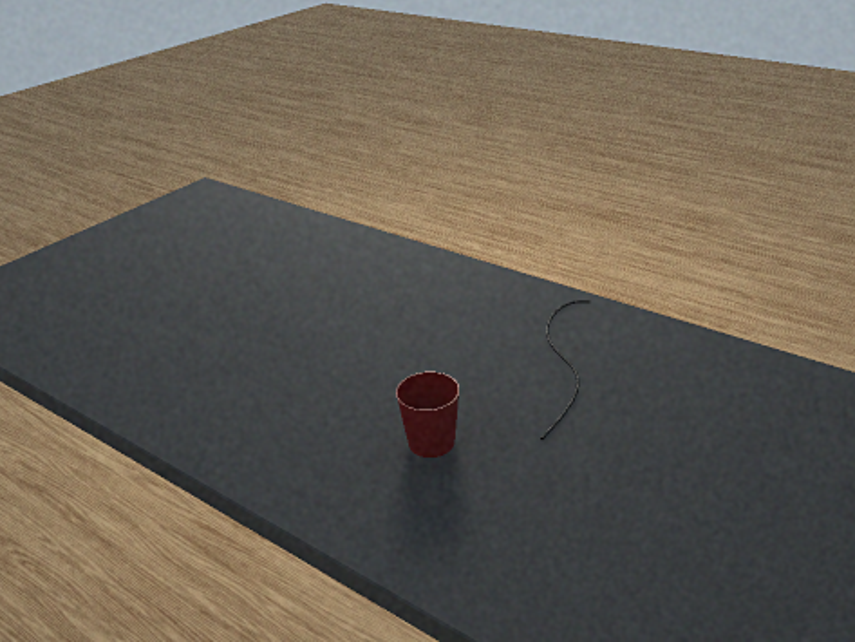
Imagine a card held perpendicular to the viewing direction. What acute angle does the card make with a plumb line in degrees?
33

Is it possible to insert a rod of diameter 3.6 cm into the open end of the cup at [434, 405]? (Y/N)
Y

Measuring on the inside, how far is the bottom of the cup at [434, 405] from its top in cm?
6.1

